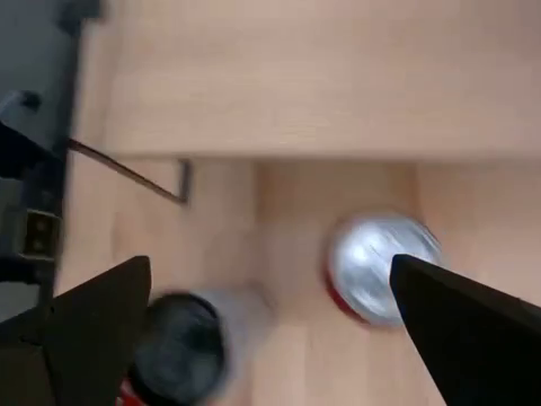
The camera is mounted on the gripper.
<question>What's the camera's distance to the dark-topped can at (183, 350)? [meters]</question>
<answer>0.166 m.</answer>
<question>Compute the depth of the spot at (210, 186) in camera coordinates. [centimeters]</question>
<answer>33.7 cm.</answer>
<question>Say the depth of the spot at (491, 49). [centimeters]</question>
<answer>18.3 cm.</answer>
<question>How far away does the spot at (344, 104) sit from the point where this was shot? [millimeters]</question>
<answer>188 mm.</answer>
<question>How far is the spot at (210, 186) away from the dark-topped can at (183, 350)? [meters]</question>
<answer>0.191 m.</answer>
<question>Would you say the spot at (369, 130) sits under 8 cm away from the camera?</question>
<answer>Nope.</answer>
